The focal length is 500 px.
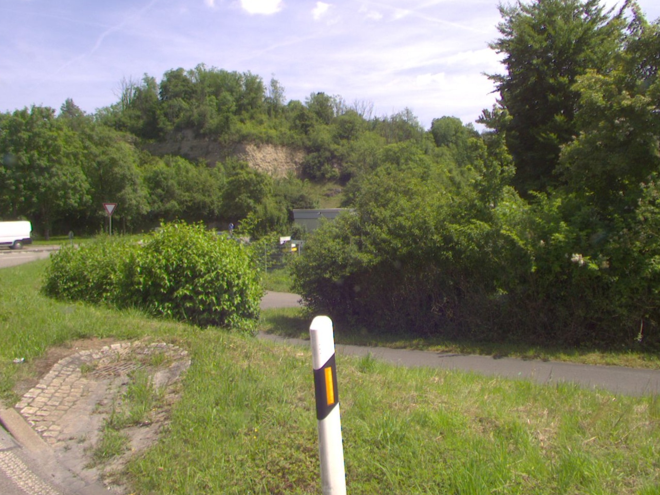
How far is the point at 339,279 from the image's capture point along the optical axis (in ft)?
48.5

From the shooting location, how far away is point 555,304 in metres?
11.7

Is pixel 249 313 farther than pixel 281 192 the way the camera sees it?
No

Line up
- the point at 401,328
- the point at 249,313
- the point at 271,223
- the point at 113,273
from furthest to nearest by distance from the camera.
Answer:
the point at 271,223
the point at 401,328
the point at 249,313
the point at 113,273

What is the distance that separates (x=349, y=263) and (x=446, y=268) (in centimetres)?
296

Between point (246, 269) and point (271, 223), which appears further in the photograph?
point (271, 223)

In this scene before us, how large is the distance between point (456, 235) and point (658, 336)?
179 inches

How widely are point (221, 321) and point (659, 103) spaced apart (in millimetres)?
10301

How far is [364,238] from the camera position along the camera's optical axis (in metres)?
14.8

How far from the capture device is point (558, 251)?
1121 centimetres

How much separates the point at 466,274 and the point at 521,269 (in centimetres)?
164

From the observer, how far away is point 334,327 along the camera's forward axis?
15006mm

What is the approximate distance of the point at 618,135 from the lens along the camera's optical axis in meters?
10.7

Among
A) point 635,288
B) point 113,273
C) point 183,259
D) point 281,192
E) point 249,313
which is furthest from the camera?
point 281,192

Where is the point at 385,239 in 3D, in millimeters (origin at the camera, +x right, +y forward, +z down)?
(1474, 13381, -223)

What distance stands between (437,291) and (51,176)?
4638 cm

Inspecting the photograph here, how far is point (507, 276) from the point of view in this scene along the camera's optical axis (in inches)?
463

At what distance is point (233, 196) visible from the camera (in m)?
68.0

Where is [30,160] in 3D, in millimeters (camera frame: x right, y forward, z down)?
(-28005, 46552, -7768)

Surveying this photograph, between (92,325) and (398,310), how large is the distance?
8.87m

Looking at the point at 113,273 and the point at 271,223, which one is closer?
the point at 113,273

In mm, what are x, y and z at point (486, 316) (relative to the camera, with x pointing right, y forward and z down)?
(3726, 12116, 1582)

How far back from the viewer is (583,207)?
1225 cm
